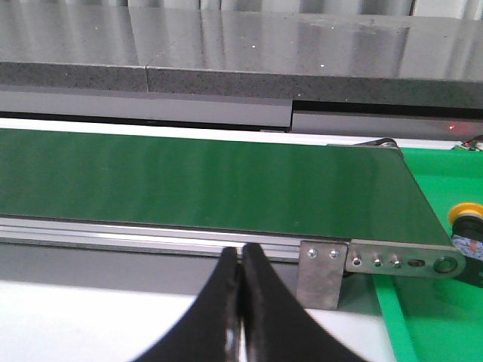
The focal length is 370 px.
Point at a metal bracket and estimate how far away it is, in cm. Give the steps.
Pixel: (324, 274)
Edge pixels: (298, 272), (342, 277)
Span in pixels = √((342 - 298)² + (277 - 272)²) = 44 px
Physical span ≈ 3.3 cm
Depth = focal length · physical span / span in pixels = 370 · 3.3 / 44 = 27.8 cm
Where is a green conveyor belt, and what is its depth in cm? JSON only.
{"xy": [196, 181], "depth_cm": 33.8}
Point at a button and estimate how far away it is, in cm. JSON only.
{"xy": [468, 225], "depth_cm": 35.2}
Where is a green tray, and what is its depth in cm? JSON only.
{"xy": [433, 317], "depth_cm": 29.8}
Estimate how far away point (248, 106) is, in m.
0.574
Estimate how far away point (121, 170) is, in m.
0.351
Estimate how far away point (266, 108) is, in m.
0.573
